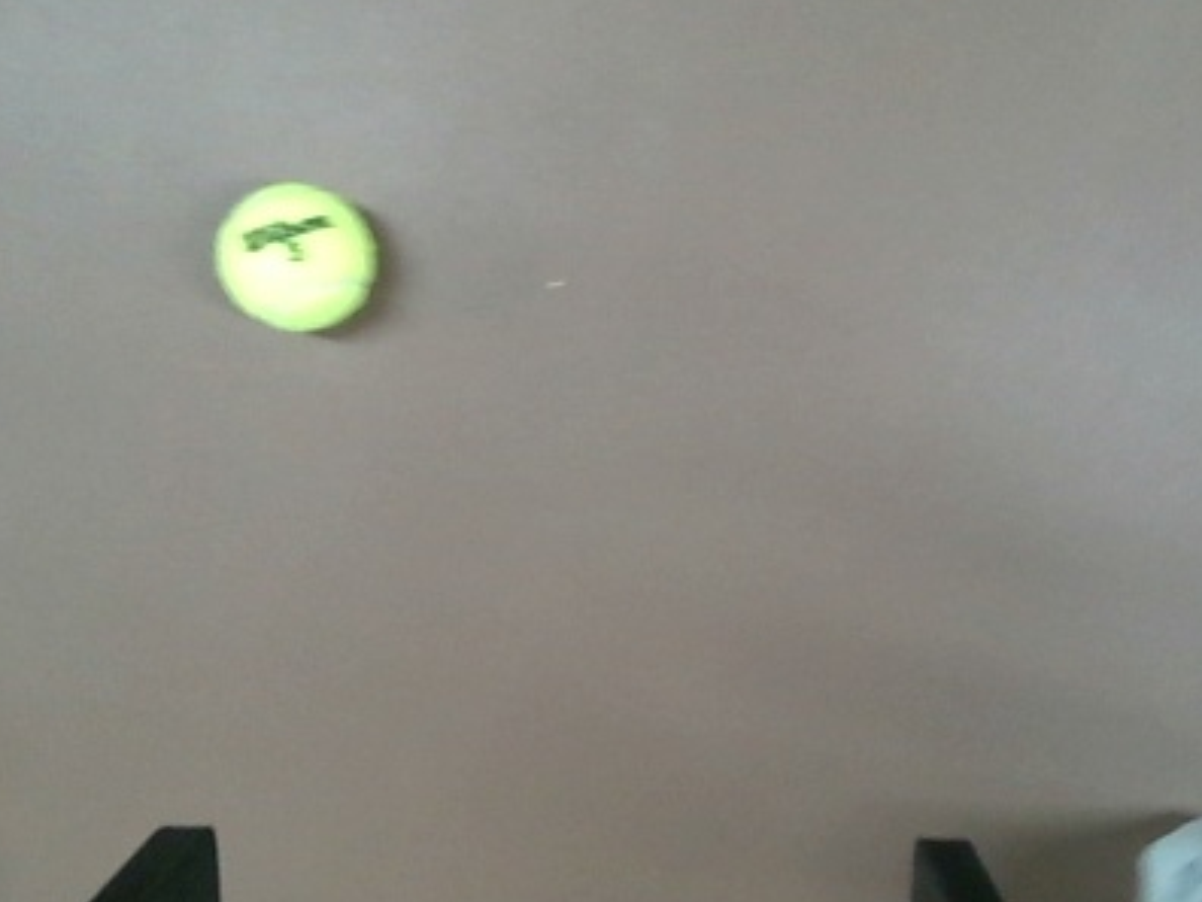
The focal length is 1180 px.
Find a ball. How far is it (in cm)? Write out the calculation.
Pixel: (289, 247)
Endpoints: (217, 256), (377, 256)
Apparent size = 377 − 217 = 160 px
Actual size ≈ 7.3 cm
Depth = focal length × actual size / apparent size = 1180 × 7.3 / 160 = 53.8 cm
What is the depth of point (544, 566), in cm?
61.7
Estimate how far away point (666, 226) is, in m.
0.59
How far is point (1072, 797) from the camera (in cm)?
64.5
